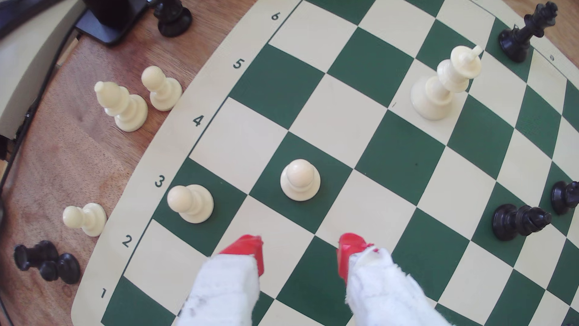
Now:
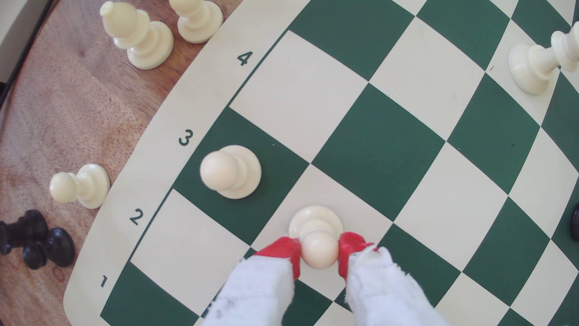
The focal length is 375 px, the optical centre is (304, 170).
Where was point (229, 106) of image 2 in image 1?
[189, 156]
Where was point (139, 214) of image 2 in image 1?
[129, 238]
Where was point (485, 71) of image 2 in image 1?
[387, 108]
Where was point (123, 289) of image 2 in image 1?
[118, 297]
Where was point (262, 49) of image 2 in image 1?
[210, 113]
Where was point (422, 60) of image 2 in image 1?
[331, 108]
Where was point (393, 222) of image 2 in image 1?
[314, 234]
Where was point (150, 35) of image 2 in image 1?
[130, 105]
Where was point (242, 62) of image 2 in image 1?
[197, 124]
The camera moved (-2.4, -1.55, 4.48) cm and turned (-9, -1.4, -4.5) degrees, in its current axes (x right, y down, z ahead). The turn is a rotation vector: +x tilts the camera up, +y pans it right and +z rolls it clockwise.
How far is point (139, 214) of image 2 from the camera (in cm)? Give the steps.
Match in image 1: (129, 238)
Lens distortion: too large to triangulate
Depth by eye: about 13.0 cm
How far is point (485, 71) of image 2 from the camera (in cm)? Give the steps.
Match in image 1: (387, 108)
Lens distortion: too large to triangulate
Depth by eye: about 13.2 cm
